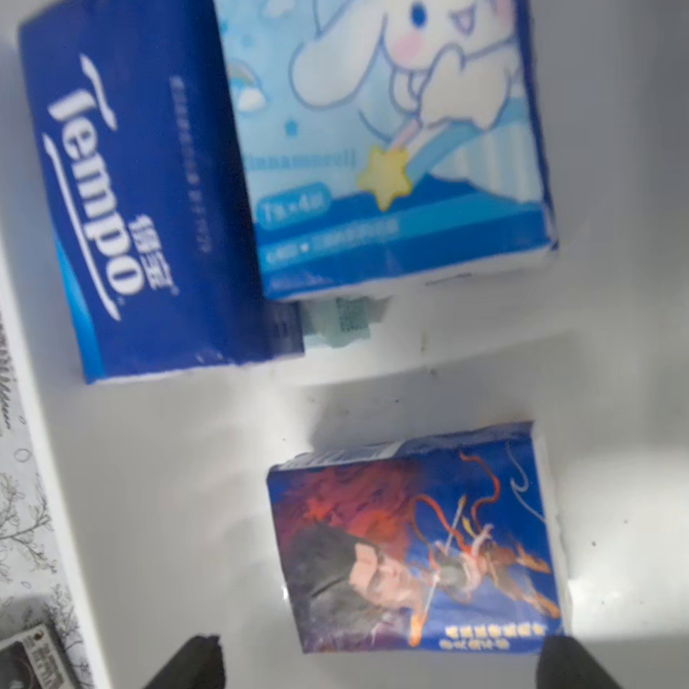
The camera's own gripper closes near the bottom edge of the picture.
In gripper coordinates, how is the illustrated blue packet at [379, 61] offset from the fingertips? Give it in centimeters.
=> Left 0.1 centimetres, up 9.7 centimetres, forward 2.5 centimetres.
